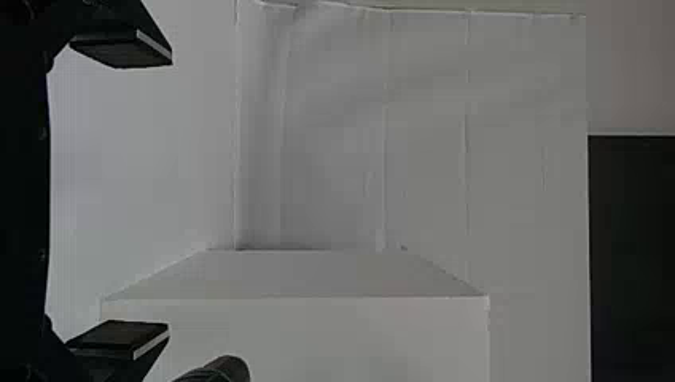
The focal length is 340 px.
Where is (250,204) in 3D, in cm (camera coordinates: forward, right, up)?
(92.2, -23.0, -3.0)

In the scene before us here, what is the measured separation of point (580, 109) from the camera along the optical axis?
3.252ft

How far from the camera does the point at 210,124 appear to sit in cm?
70.7

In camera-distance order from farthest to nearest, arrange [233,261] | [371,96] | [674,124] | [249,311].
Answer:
[674,124], [371,96], [233,261], [249,311]

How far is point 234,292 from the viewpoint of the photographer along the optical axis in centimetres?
38.1

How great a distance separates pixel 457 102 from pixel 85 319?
945 millimetres

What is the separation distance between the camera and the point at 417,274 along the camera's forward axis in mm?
467

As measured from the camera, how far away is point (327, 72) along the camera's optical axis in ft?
3.119

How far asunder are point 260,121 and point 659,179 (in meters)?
1.191

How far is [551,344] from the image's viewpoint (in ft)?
3.145

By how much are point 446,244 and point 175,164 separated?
718 mm

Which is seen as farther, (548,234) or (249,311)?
(548,234)

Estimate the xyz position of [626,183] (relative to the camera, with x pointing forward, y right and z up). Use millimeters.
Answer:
(1019, 867, 29)

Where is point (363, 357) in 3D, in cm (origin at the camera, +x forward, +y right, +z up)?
(35.6, 2.8, -17.1)

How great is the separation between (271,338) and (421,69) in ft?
2.781

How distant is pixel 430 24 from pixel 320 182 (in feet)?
1.798

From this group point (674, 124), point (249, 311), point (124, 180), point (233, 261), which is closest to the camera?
point (249, 311)

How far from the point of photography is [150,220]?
45.5 centimetres

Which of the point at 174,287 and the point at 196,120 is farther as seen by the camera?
the point at 196,120

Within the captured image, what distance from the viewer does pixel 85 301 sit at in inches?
13.00

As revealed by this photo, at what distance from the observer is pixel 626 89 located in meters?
1.094

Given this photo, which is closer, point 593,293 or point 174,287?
point 174,287

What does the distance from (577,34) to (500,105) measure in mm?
323
